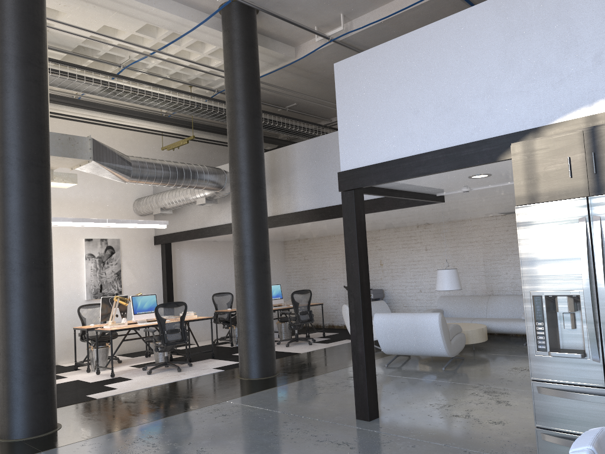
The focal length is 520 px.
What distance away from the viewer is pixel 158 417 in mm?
5506

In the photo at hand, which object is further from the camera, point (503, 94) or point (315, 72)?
point (315, 72)

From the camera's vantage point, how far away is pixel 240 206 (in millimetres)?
7448

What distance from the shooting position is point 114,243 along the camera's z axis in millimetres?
10590

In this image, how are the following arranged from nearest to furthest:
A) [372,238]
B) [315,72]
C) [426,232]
[315,72], [426,232], [372,238]

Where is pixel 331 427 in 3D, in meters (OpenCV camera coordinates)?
(0.27, 1.76, 4.81)

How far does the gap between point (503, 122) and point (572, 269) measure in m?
1.46

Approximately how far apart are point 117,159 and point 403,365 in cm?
492

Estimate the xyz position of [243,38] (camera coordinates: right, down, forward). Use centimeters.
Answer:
(-85, -286, 761)

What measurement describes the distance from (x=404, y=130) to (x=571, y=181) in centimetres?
179

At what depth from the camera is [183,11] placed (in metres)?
7.63

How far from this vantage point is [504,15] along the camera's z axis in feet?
13.4

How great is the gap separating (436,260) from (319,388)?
5432 millimetres

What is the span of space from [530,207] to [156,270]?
9266mm

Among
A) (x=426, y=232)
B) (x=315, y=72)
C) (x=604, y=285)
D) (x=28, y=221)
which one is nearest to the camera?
(x=604, y=285)

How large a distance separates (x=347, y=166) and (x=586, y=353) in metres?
2.77

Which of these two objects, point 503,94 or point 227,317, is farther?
point 227,317

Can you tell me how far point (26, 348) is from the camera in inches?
201

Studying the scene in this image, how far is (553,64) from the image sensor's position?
382cm

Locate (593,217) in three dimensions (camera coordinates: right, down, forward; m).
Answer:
(1.67, -0.10, 3.00)

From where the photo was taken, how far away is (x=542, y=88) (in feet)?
12.7

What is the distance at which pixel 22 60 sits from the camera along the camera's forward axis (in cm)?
532

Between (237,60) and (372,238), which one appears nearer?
(237,60)
